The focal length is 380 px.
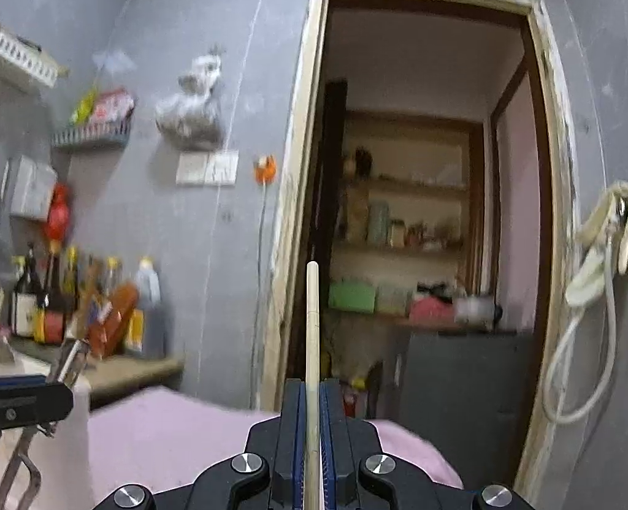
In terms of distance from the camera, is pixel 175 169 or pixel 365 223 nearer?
pixel 175 169

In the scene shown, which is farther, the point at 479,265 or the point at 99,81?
the point at 479,265

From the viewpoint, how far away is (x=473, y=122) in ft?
6.81

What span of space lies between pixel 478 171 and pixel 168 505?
228.3cm

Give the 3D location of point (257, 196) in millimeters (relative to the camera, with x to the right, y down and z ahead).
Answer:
(-140, -147, 928)

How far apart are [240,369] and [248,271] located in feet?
0.79

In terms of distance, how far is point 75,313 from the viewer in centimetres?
85.6

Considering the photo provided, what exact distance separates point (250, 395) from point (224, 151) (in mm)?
629

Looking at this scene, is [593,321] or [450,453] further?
[450,453]

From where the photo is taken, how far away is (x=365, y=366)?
82.60 inches

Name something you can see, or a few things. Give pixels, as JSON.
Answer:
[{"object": "chopstick", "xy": [312, 335]}]

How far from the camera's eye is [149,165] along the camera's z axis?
0.99m

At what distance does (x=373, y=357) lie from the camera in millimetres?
2107

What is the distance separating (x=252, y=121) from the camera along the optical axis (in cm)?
95.7

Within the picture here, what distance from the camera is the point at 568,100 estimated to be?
0.82 meters

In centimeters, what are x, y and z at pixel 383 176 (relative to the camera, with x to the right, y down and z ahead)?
(41.5, -47.2, 220.7)

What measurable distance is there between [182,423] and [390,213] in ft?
6.34

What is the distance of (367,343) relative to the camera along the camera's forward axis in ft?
7.03
